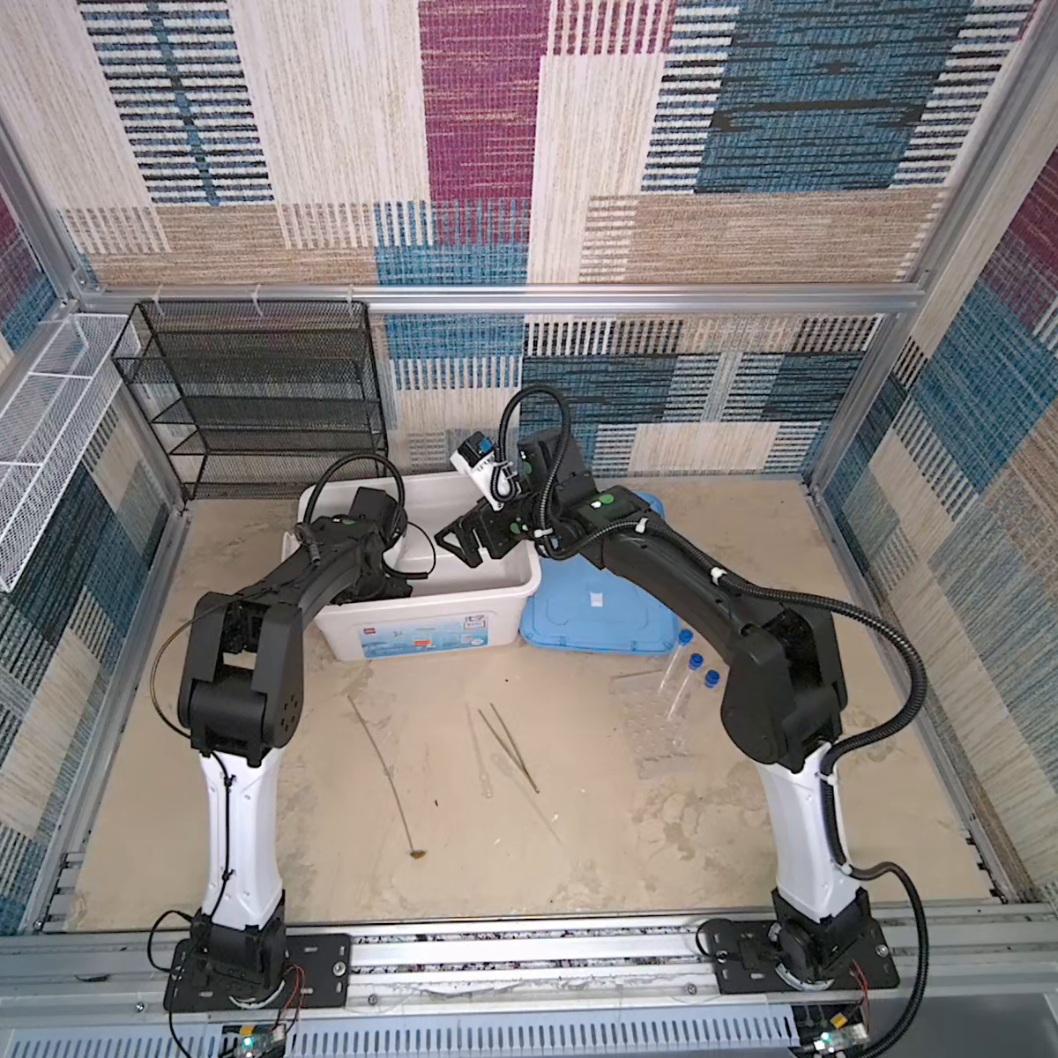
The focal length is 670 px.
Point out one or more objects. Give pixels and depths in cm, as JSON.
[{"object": "metal tweezers", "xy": [518, 760], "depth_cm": 90.1}, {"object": "black wire mesh shelf", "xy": [234, 391], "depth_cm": 110.9}, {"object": "aluminium mounting rail", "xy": [623, 969], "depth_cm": 75.2}]
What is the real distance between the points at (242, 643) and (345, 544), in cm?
16.7
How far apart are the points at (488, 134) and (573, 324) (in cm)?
30.7
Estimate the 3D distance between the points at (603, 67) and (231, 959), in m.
1.03
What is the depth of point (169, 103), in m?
0.78
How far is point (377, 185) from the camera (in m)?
0.86
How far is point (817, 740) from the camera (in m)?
0.59
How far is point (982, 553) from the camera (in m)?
0.88
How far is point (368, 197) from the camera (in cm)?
87.5
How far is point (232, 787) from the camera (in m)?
0.59
